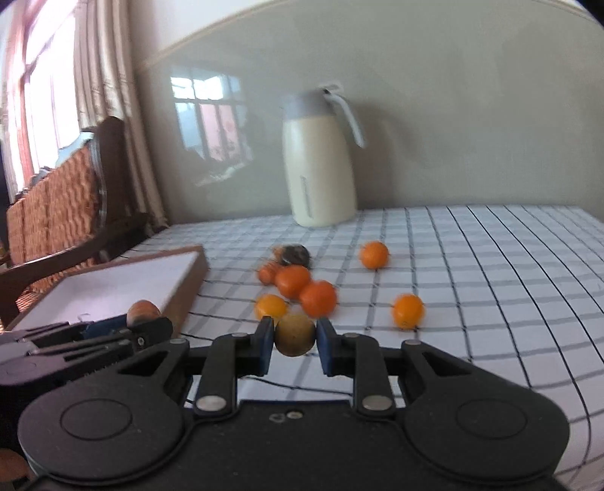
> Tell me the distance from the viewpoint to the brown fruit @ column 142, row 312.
It's 18.7 centimeters away.
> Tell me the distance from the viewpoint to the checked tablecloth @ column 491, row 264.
It's 30.4 centimeters away.
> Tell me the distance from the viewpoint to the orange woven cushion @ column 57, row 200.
It's 76.3 centimeters away.
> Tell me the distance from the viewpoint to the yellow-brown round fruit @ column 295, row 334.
It's 12.0 centimeters away.
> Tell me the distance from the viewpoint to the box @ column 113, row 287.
It's 43.4 centimeters away.
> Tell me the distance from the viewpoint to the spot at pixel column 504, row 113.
It's 42.7 centimeters away.
